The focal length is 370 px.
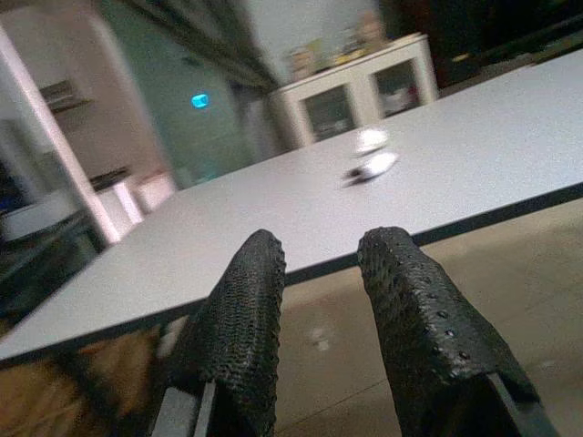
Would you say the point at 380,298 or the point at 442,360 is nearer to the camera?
the point at 442,360

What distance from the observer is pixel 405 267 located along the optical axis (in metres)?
0.07

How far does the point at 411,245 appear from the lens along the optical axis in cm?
8.5

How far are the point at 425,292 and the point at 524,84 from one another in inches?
34.32

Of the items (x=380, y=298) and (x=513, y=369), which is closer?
(x=513, y=369)

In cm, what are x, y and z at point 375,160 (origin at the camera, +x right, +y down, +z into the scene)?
(12.2, -9.0, 57.0)

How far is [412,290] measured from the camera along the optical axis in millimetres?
68

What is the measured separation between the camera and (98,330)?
384 mm

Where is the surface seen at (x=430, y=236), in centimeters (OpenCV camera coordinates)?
(12.4, 1.6, 34.2)

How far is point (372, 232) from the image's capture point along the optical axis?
9.9 centimetres

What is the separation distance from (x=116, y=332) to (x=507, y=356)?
15.85 inches

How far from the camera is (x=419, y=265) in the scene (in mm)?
76

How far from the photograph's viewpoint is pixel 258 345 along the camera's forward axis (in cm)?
6.2

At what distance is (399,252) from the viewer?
8.1cm

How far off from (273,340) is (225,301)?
0.038 feet

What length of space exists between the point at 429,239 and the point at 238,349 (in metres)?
0.31

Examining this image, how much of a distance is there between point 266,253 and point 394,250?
0.098 ft

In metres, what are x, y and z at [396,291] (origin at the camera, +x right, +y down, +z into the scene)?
(0.020, 0.015, 0.074)

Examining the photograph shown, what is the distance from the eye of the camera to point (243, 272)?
76 mm
